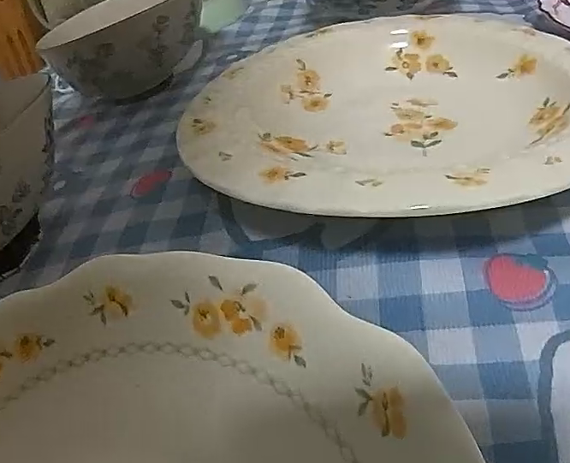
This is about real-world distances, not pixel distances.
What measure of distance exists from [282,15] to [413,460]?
430mm

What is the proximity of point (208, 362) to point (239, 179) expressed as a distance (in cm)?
6.8

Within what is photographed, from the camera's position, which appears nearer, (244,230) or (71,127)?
(244,230)

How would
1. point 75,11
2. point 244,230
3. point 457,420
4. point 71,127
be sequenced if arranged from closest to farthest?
1. point 457,420
2. point 244,230
3. point 71,127
4. point 75,11

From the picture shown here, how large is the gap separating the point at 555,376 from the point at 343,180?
0.299 ft

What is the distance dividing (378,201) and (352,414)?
0.226ft

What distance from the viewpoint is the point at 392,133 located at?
0.245m

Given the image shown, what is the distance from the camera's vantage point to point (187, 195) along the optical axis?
24.8 centimetres

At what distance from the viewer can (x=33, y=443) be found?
0.486ft

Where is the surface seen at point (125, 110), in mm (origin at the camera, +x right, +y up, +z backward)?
(-115, 90, -360)

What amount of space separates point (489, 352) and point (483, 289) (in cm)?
2.6

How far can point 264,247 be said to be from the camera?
205 millimetres

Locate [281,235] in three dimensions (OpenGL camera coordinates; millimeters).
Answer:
(-2, -2, -208)

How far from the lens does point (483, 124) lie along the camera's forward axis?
23.6 cm

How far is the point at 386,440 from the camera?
0.108m

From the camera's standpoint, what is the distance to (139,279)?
0.161 metres

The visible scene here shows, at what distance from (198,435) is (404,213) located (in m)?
0.087

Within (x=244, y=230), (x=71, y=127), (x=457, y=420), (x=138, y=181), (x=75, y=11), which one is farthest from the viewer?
(x=75, y=11)

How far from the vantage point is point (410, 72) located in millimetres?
286

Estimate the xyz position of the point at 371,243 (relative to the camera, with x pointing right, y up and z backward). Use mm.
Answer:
(32, -4, -194)

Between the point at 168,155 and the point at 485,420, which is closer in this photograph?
the point at 485,420

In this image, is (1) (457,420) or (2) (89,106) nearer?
(1) (457,420)

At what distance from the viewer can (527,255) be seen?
0.174 metres
